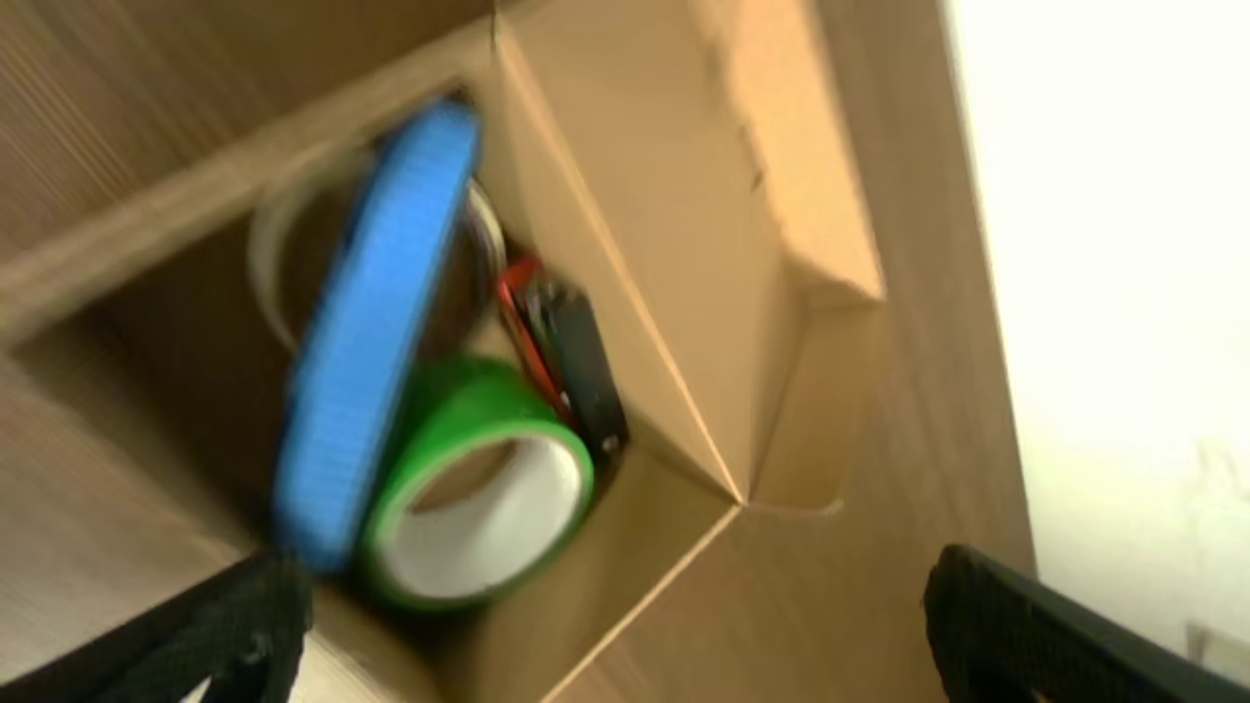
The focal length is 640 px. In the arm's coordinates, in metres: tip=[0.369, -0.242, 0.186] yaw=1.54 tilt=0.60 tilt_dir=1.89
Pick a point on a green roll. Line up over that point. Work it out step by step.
Green roll: pixel (483, 498)
Going straight down, the gripper lands at: (364, 328)
Gap right in the image ≈ 0.041 m
Gap up in the image ≈ -0.081 m
Image right, in the arm's axes = (cos(yaw), sin(yaw)) = (cos(1.54), sin(1.54)) = (0.031, 1.000)
Image up, in the arm's axes = (-sin(yaw), cos(yaw)) = (-1.000, 0.031)
Move = gap right × image right + gap up × image up = 0.041 × (0.031, 1.000) + (-0.081) × (-1.000, 0.031) = (0.082, 0.038) m
New position = tip + move = (0.369, -0.242) + (0.082, 0.038) = (0.451, -0.204) m
Distance to move = √(0.082² + 0.038²) = 0.090 m
Lined up to begin with (within 0.02 m)? 0.090 ≥ 0.02, so no
